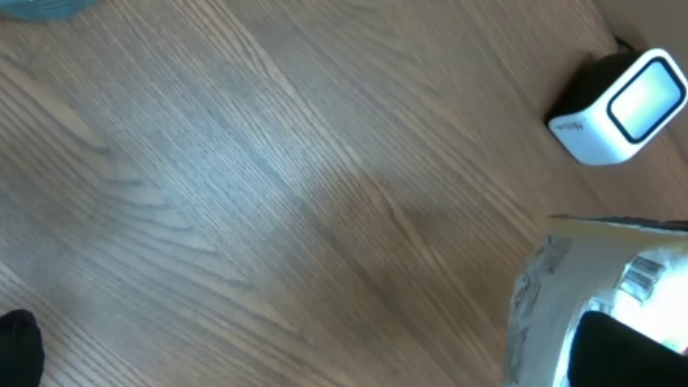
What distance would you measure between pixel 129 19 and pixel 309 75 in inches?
6.69

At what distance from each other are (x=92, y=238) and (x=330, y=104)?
248 mm

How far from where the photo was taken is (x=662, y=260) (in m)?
0.288

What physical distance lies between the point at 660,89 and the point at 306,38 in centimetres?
40.2

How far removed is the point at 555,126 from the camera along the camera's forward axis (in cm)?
61.7

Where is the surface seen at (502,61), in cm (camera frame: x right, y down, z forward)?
(18.0, -15.2, 58.7)

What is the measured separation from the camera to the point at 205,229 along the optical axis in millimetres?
448

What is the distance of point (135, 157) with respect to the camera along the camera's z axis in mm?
415

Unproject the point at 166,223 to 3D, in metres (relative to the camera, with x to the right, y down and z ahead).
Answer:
(-0.156, 0.026, 0.432)

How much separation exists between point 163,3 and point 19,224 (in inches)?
8.57

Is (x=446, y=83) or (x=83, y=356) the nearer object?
(x=83, y=356)

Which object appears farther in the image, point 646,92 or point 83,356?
point 646,92

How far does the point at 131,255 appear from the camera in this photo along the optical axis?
422mm

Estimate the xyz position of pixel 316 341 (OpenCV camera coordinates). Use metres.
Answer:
(-0.029, 0.146, 0.510)

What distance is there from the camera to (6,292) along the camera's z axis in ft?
1.253

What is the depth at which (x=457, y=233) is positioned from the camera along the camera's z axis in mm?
577

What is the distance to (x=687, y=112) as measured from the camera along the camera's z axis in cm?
69.1

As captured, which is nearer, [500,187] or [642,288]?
[642,288]

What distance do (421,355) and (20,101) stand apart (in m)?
0.463

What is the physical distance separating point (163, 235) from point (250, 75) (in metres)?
0.164

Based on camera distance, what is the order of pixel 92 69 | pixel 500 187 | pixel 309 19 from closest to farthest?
pixel 92 69, pixel 309 19, pixel 500 187

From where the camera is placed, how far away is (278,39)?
0.463 metres

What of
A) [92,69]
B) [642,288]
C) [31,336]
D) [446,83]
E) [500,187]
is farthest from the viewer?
[500,187]
